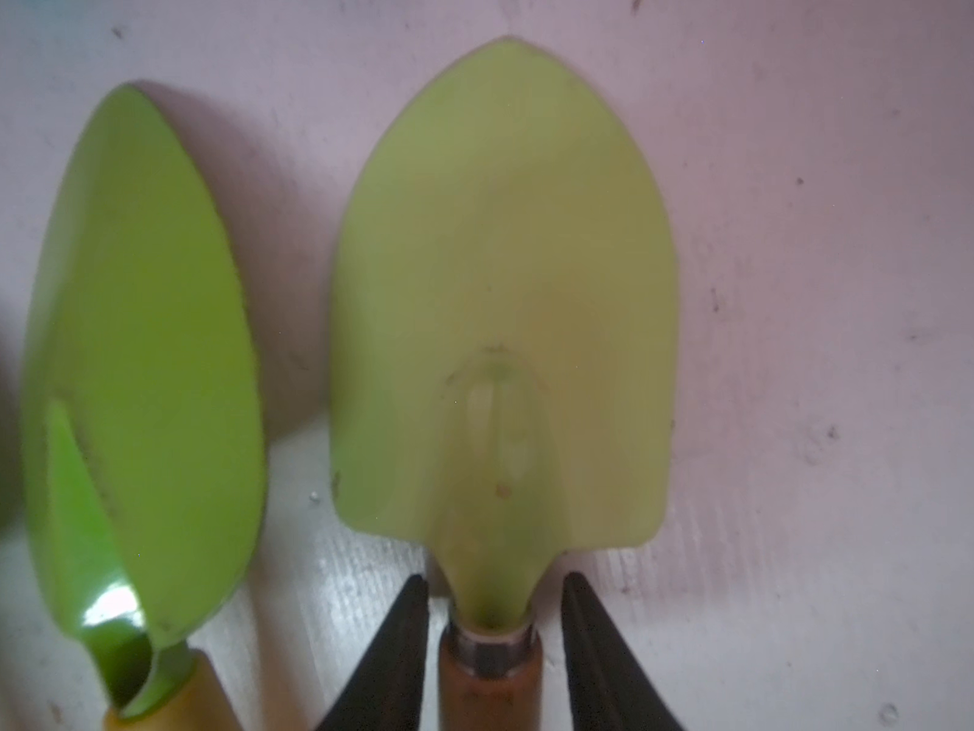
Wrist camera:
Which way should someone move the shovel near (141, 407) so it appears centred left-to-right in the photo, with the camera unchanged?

Right.

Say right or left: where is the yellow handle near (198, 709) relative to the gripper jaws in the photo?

Left.

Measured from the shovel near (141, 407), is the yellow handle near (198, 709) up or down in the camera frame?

Down.

